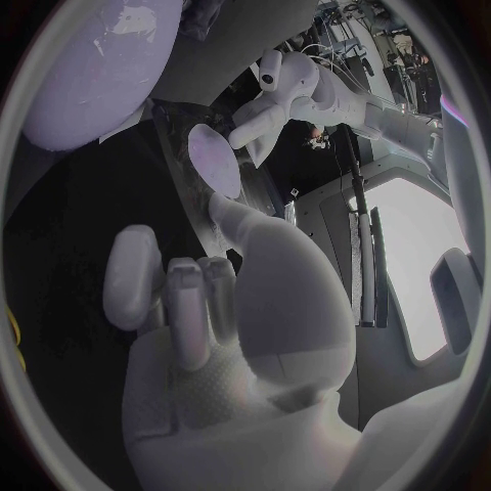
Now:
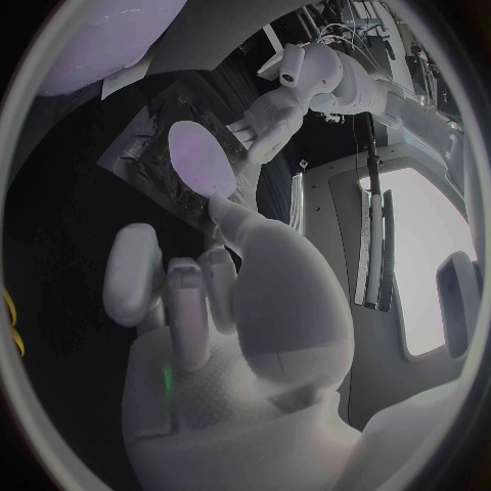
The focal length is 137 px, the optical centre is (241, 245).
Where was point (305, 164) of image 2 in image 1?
[296, 192]
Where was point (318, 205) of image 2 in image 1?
[311, 230]
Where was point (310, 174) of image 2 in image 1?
[301, 201]
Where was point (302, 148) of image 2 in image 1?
[292, 175]
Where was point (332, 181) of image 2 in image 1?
[323, 205]
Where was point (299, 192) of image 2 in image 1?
[292, 220]
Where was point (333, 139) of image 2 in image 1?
[321, 164]
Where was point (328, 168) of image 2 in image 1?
[318, 193]
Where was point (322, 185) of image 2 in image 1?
[313, 211]
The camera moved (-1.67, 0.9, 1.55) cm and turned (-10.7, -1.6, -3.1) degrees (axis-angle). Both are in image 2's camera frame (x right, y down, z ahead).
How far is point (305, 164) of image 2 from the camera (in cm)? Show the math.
Same point in image 1: (296, 192)
Lens distortion: too large to triangulate
Depth ≈ 258.6 cm
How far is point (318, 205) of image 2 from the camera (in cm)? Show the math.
Same point in image 1: (311, 230)
Lens distortion: too large to triangulate
Depth ≈ 195.2 cm
